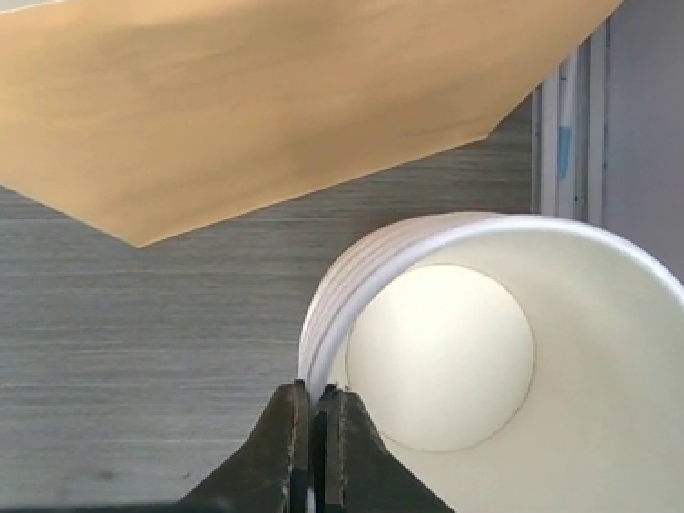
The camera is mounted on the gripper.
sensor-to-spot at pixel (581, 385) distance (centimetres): 18.4
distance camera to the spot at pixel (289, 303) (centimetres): 41.0
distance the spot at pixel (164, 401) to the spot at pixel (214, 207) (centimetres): 12.0
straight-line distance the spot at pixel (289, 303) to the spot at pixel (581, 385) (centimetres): 24.5
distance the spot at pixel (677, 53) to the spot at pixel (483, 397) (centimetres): 24.3
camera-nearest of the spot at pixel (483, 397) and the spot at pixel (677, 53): spot at pixel (483, 397)
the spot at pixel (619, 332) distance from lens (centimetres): 16.6
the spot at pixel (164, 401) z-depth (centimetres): 40.5
